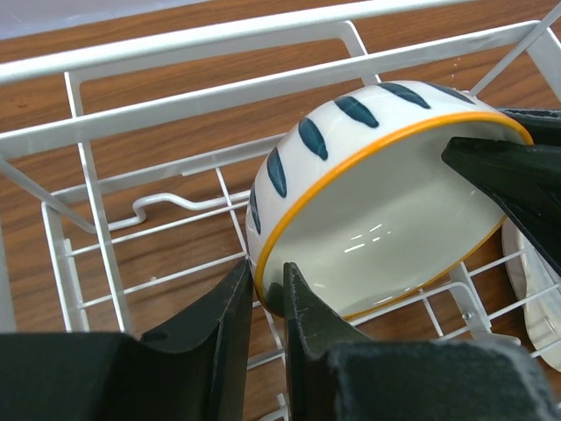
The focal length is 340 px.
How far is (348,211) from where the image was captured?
15.8 centimetres

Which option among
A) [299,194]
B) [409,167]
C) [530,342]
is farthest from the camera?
[530,342]

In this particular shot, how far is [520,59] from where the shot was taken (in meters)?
0.32

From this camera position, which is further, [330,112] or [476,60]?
[476,60]

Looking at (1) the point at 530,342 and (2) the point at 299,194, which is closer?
(2) the point at 299,194

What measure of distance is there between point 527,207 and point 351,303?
0.274ft

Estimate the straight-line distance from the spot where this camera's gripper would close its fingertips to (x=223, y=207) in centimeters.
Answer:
9.5

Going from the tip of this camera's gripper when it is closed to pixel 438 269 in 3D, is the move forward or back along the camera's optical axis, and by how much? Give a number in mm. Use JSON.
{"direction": "forward", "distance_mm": 25}

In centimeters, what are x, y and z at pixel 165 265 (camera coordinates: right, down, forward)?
(-7.7, 3.3, 21.6)

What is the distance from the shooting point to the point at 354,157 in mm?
95

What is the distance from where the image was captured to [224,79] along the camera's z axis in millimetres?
264

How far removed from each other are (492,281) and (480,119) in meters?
0.19

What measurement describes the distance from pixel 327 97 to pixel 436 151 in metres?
0.15

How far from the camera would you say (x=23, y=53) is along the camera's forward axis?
24.5 centimetres

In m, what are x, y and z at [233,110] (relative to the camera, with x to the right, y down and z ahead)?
(-0.039, -0.077, 0.256)

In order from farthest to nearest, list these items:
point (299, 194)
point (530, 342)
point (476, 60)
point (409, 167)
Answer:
1. point (476, 60)
2. point (530, 342)
3. point (409, 167)
4. point (299, 194)

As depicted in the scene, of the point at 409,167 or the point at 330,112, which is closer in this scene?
the point at 330,112

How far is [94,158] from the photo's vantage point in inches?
9.04

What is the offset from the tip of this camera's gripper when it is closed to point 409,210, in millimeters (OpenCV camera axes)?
(68, -26, 16)

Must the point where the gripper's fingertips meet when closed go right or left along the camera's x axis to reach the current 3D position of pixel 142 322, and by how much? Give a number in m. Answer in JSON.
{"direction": "left", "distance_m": 0.078}

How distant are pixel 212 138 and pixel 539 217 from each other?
0.652 ft

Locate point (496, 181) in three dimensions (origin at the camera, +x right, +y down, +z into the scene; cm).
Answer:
(7.6, -1.2, 12.2)

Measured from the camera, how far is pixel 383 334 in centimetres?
22.2

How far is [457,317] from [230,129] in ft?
0.68

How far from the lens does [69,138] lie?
122mm

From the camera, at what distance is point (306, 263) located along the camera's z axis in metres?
0.16
